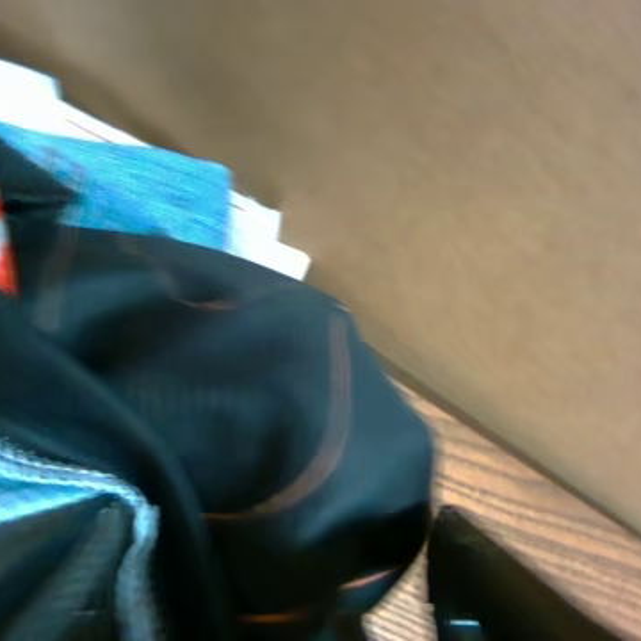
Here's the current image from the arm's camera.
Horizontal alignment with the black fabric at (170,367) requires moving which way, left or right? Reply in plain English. Easy: left.
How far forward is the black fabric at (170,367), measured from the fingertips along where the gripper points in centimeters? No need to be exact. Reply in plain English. I'd say 1 cm.
